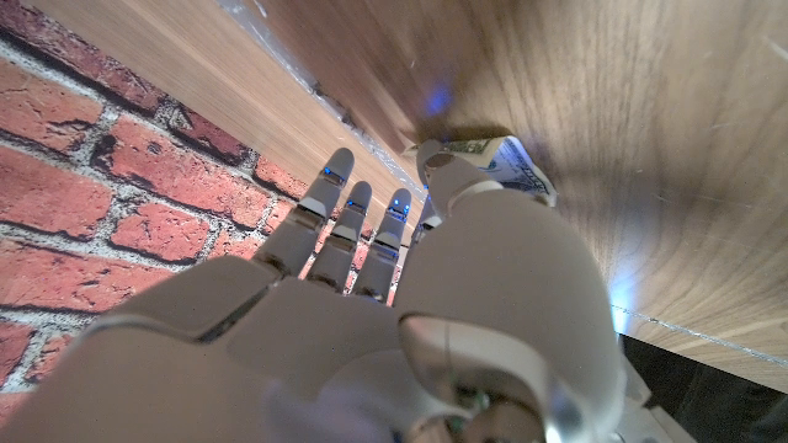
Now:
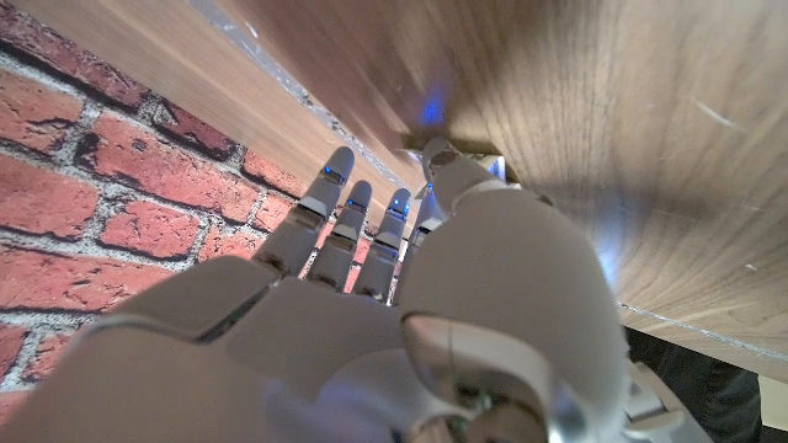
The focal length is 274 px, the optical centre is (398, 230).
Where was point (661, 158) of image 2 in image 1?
[716, 125]
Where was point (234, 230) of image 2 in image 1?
[244, 236]
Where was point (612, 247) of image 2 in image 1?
[644, 248]
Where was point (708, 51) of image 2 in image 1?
out of view
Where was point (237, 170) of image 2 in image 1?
[248, 175]
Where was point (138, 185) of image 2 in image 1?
[151, 187]
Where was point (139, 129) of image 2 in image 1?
[155, 132]
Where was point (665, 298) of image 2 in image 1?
[703, 309]
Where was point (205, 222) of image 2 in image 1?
[215, 226]
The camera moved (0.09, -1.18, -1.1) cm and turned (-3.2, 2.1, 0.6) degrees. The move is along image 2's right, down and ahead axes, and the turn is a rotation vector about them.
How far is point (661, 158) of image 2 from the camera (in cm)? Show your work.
Same point in image 1: (716, 125)
Lens distortion: small
Corrected for the turn = (716, 125) rotated by (3.2, -2.1, -0.6) degrees = (699, 109)
Disparity in y = 109 − 158 = -49 px
Pixels from centre = 109 − 230 = -121 px
Depth = (focal length × move down − pixels from centre × move ahead) ÷ disparity = (274 × (-1.18) − (-121) × (-1.1)) ÷ (-49) = (-323.32 − 133.1) ÷ (-49) = -456.42 ÷ (-49) = 9.3 cm
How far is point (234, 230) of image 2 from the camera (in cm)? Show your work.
Same point in image 1: (244, 236)
Lens distortion: small
Corrected for the turn = (244, 236) rotated by (3.2, -2.1, -0.6) degrees = (230, 222)
Disparity in y = 222 − 230 = -8 px, too small to triangulate
Depth ≈ 39.2 cm
